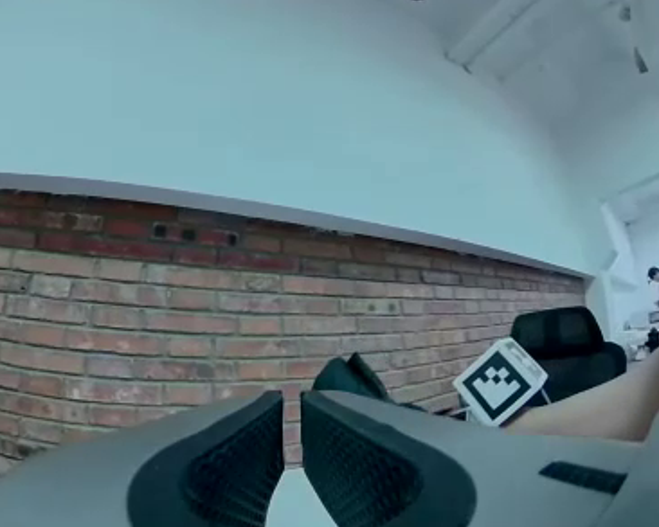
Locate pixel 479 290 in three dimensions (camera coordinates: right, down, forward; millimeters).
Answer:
(673, 120, 1165)

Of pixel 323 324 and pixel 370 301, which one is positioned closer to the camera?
pixel 323 324

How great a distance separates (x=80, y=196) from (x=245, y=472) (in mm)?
804

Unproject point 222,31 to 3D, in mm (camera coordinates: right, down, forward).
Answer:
(-334, -796, 703)

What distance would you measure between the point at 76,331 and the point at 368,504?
71.9 centimetres

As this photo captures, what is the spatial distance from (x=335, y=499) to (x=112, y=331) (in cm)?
66.4

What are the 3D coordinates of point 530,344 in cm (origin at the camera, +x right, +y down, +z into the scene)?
(73.9, 29.1, 88.6)

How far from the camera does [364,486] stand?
73 mm

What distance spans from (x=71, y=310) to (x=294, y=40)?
3.777ft

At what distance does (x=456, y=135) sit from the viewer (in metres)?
1.202

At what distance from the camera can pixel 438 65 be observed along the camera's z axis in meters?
1.401

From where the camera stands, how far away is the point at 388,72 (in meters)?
1.078

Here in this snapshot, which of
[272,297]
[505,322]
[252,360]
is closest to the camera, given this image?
[252,360]

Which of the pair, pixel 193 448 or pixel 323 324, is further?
pixel 323 324

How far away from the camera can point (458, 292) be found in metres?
1.088

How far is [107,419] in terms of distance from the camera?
0.448 m

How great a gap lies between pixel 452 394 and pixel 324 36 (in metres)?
1.509

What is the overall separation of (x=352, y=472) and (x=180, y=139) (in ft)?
2.317

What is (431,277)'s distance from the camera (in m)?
1.027

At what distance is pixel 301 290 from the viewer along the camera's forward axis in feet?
2.506

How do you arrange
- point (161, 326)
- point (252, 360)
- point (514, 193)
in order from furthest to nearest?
point (514, 193), point (252, 360), point (161, 326)

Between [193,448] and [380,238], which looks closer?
[193,448]

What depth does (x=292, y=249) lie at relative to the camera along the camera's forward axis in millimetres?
782
